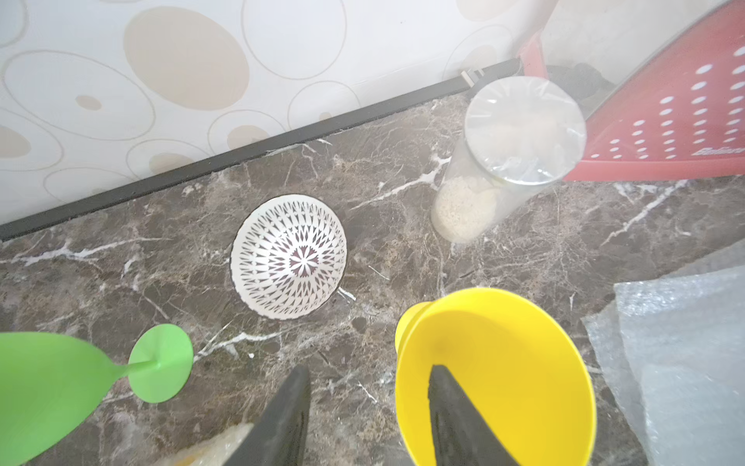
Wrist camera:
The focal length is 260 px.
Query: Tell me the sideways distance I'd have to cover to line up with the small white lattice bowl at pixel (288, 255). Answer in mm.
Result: left 89
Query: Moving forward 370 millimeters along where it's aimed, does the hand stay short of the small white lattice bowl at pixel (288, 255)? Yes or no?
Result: no
